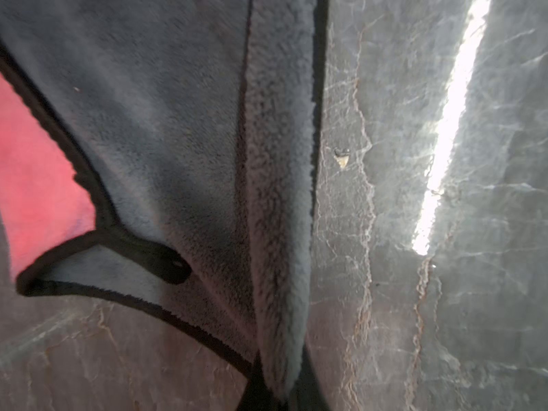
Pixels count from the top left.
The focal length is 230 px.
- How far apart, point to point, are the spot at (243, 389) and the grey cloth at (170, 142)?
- 13.6 cm
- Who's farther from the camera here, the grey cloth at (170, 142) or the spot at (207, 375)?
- the spot at (207, 375)
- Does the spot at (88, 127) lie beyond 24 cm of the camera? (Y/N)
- N
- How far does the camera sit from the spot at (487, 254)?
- 9.3 cm
